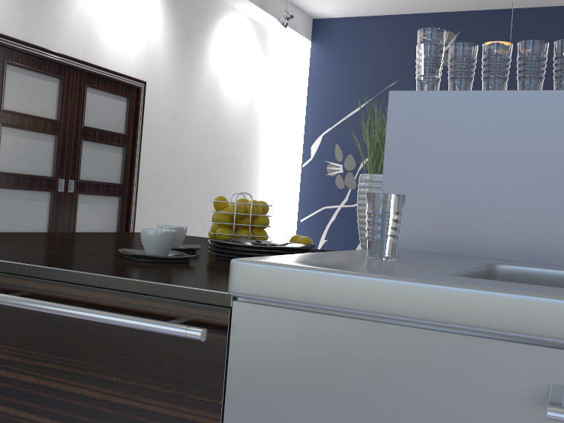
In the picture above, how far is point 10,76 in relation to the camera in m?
4.88

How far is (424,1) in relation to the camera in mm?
7641

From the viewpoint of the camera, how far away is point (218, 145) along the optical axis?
24.4ft

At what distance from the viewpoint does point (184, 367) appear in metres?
1.05

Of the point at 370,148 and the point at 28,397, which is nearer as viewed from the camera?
the point at 28,397

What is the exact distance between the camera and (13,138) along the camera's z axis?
16.2 feet

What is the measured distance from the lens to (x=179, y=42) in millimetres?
6640

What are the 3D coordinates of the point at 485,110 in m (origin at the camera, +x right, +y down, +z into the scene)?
(0.48, -0.24, 1.54)

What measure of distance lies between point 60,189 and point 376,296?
4.90 m

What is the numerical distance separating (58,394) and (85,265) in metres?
0.24

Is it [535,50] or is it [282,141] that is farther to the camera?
[282,141]

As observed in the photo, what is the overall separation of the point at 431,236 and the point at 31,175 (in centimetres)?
419

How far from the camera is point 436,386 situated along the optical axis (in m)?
0.87

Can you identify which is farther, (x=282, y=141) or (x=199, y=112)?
(x=282, y=141)

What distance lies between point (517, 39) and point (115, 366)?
7493 mm

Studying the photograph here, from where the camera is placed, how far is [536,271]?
4.53 feet

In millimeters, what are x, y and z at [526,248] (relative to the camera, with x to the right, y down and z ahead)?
(554, 84, 1492)

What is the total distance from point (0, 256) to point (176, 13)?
5.68 m

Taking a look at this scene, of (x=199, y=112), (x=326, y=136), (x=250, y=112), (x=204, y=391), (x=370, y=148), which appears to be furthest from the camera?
(x=326, y=136)

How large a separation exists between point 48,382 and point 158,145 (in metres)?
5.43

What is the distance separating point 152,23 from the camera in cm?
624

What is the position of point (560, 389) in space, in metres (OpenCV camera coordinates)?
(0.34, 0.22, 0.80)

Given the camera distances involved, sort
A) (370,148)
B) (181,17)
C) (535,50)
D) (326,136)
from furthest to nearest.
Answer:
1. (326,136)
2. (181,17)
3. (370,148)
4. (535,50)
